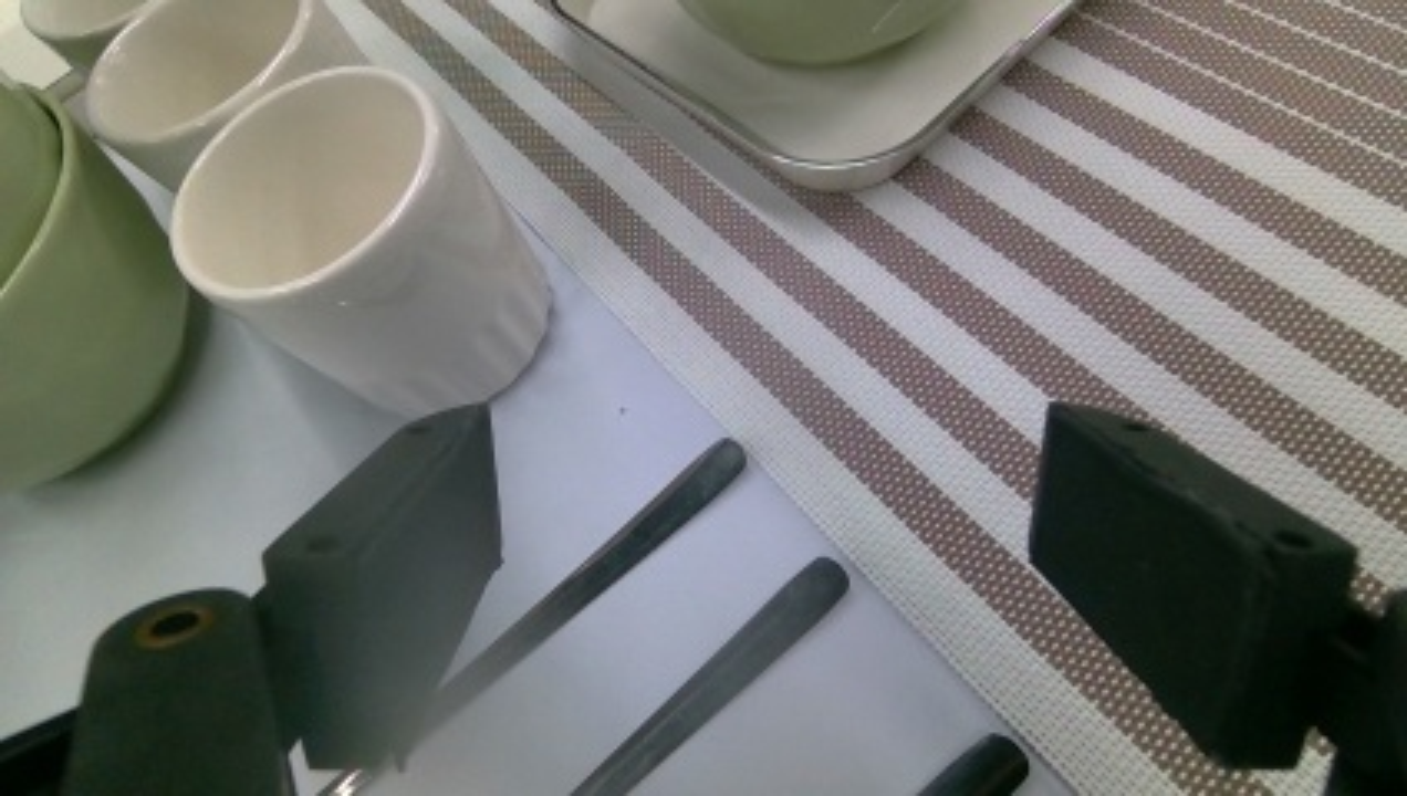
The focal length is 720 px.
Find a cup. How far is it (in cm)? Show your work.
Pixel: (403, 306)
Endpoints: (278, 344), (466, 157)
Span in pixels = sqrt((466 - 278)^2 + (344 - 157)^2) = 265 px
True span ≈ 5.7 cm
Distance = focal length * true span / span in pixels = 720 * 5.7 / 265 = 15.5 cm
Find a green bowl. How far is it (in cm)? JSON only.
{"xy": [94, 293], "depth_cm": 18.0}
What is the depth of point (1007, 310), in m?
0.177
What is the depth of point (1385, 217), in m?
0.167
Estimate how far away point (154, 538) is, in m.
0.202
